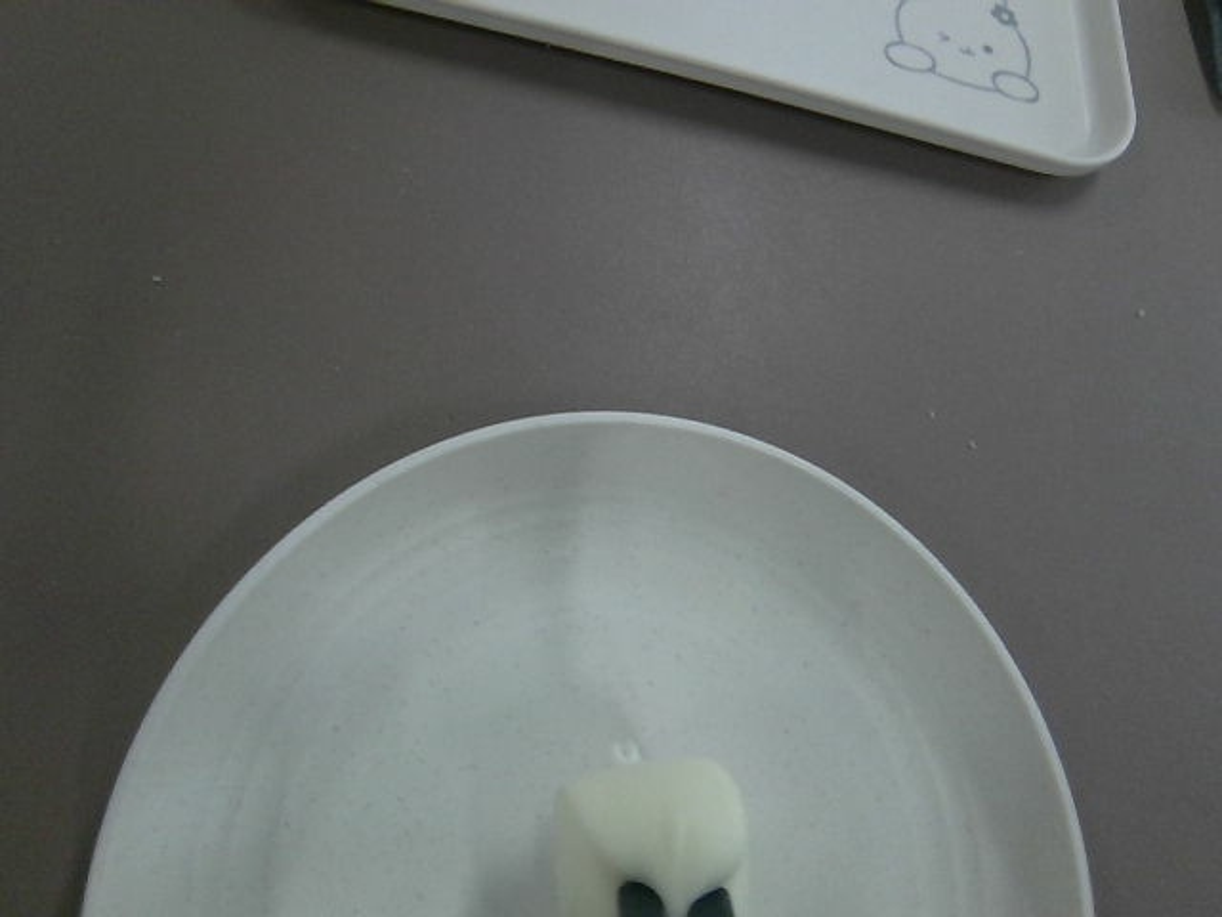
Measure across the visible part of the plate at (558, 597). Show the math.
Physical size ≈ 17.8 cm
Edges: (176, 664), (1012, 664)
Size in pixels = 1012 - 176 = 836 px
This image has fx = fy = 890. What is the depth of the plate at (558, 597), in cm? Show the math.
Distance = focal length · physical size / size in pixels = 890 · 17.8 / 836 = 18.9 cm
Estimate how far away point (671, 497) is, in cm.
21.4
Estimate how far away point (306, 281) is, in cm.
22.8
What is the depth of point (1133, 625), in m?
0.251
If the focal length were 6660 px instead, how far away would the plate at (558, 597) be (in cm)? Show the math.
Distance = focal length · physical size / size in pixels = 6660 · 17.8 / 836 = 141.8 cm
